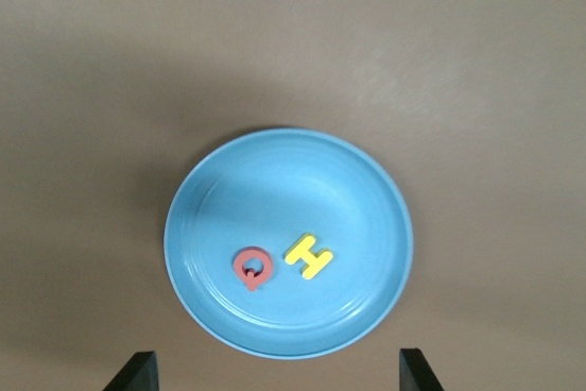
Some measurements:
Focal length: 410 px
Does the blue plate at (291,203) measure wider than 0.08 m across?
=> yes
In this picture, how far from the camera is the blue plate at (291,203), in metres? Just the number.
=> 0.335
